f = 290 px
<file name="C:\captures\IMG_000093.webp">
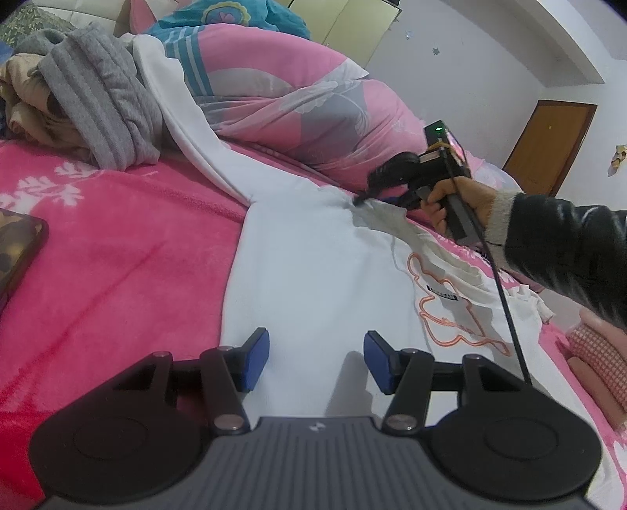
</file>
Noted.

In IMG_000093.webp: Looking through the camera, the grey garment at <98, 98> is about 18.2 cm away.
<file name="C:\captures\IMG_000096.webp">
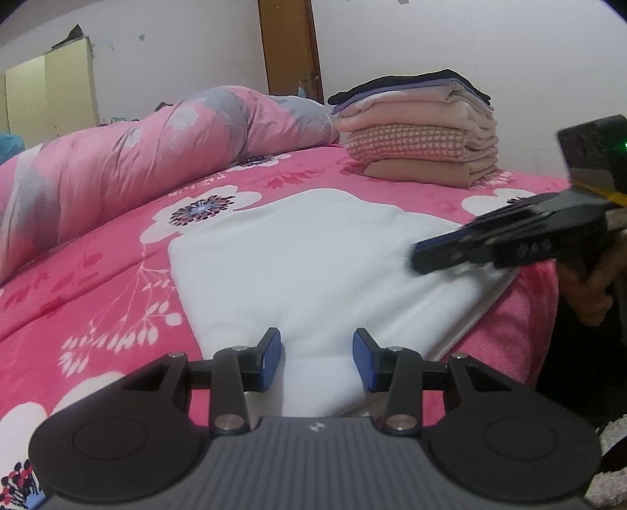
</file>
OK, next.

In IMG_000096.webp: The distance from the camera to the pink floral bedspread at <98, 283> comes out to 33.0 cm.
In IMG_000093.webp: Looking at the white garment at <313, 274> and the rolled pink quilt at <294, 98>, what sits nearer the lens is the white garment.
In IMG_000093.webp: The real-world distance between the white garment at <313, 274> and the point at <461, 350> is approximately 16.0 cm.
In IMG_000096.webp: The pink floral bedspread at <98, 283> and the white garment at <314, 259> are 32.7 cm apart.
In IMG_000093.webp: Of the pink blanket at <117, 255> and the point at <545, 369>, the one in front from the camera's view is the pink blanket at <117, 255>.
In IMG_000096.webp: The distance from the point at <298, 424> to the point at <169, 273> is 30.9 cm.
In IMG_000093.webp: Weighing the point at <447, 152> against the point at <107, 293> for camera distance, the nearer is the point at <107, 293>.
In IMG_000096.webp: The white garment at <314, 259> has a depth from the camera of 22.0 cm.
